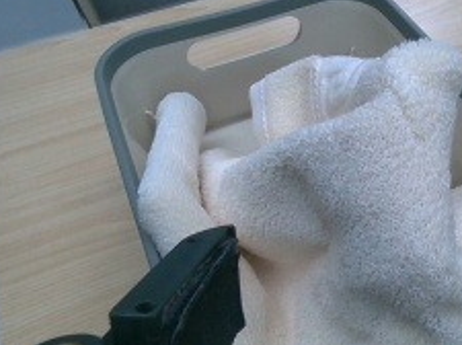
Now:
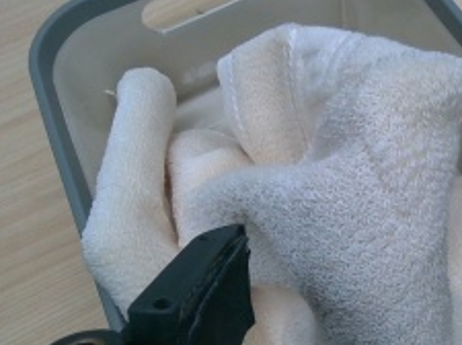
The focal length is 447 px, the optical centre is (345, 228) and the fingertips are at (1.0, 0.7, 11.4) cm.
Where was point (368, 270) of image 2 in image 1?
[393, 178]
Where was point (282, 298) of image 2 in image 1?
[298, 267]
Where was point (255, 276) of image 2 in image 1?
[282, 233]
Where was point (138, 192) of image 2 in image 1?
[184, 166]
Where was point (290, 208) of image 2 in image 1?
[333, 139]
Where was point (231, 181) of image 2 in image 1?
[275, 142]
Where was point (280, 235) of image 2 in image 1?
[321, 163]
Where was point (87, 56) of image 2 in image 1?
[139, 78]
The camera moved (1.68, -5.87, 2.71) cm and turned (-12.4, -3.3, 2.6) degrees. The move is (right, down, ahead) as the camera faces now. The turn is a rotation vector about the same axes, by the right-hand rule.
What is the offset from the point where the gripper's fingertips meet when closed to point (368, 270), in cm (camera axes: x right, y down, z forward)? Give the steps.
Same point in image 1: (393, 178)
Lens distortion: small
Corrected for the turn = (393, 178) rotated by (12.4, 3.3, -2.6) degrees = (418, 72)
Shift in y = 72 − 270 = -198 px
Pixels from centre = 72 − 228 = -156 px
Depth = (focal length × move down − pixels from centre × move ahead) / shift = (447 × (-5.87) − (-156) × 2.71) / (-198) = (-2623.89 − (-422.76)) / (-198) = -2201.13 / (-198) = 11.1 cm
Right of the camera = (x − centre x) × depth / focal length = (368 − 345) × 11.1 / 447 = 0.6 cm
Down from the camera = (y − centre y) × depth / focal length = (270 − 228) × 11.1 / 447 = 1.0 cm
From the fingertips = (right, down, depth) − fingertips = (0.6, 1.0, 11.1) − (1.0, 0.7, 11.4) = (-0.4, 0.3, -0.3) cm
Between the fingers? yes
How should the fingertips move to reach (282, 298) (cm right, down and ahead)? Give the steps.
Same point in image 1: (298, 267)
Lens distortion: small
Corrected for the turn = (298, 267) rotated by (12.4, 3.3, -2.6) degrees = (323, 171)
Shift in y = 171 − 298 = -127 px
Pixels from centre = 171 − 228 = -57 px
Depth = (focal length × move down − pixels from centre × move ahead) / shift = (447 × (-5.87) − (-57) × 2.71) / (-127) = (-2623.89 − (-154.47)) / (-127) = -2469.42 / (-127) = 19.4 cm
Right of the camera = (x − centre x) × depth / focal length = (282 − 345) × 19.4 / 447 = -2.7 cm
Down from the camera = (y − centre y) × depth / focal length = (298 − 228) × 19.4 / 447 = 3.0 cm
From the fingertips = (right, down, depth) − fingertips = (-2.7, 3.0, 19.4) − (1.0, 0.7, 11.4) = (-3.7, 2.3, 8.0) cm
Between the fingers? no
